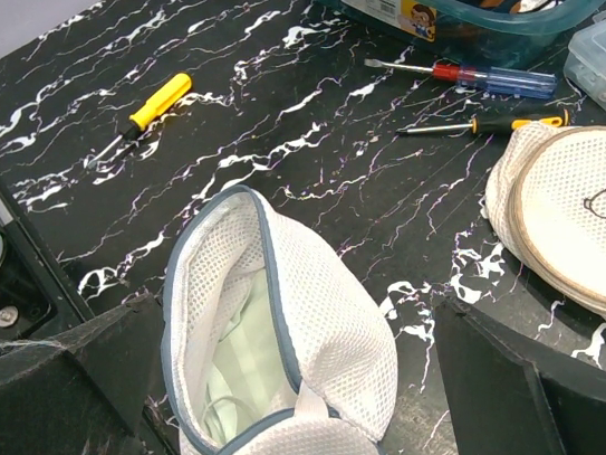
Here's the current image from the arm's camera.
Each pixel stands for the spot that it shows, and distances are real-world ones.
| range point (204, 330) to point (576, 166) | 0.331 m |
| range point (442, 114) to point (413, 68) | 0.061 m |
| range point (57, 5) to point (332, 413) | 0.643 m |
